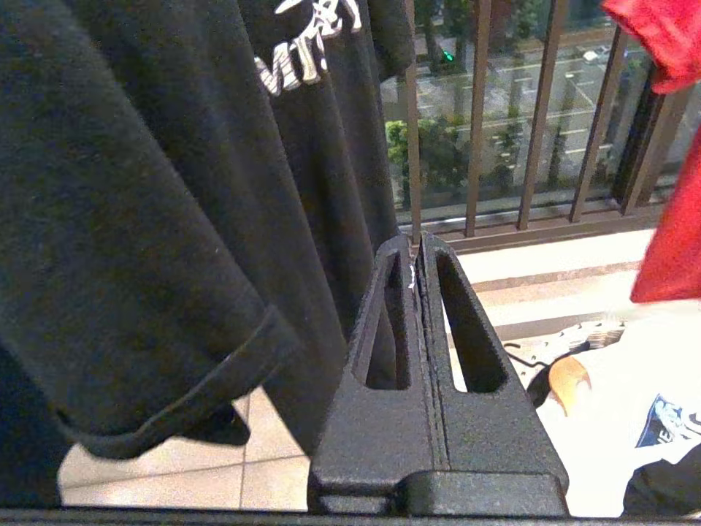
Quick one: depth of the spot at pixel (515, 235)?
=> 112.4 centimeters.
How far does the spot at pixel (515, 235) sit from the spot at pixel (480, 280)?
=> 13.5 centimeters.
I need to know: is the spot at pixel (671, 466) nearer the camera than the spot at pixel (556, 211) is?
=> Yes.
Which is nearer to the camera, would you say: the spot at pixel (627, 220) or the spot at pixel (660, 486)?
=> The spot at pixel (660, 486).
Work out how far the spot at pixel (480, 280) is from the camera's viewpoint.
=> 112.2 centimeters.
